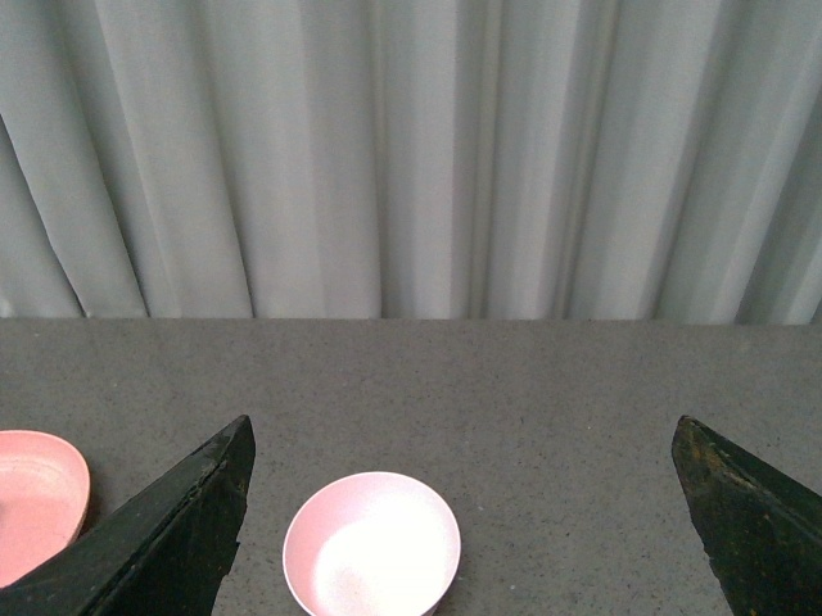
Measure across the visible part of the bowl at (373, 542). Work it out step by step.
True span ≈ 12.4 cm
Edges: (284, 544), (460, 544)
Span in pixels = 460 - 284 = 176 px
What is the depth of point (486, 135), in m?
0.605
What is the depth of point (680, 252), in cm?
68.9
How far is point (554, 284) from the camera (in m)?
0.690
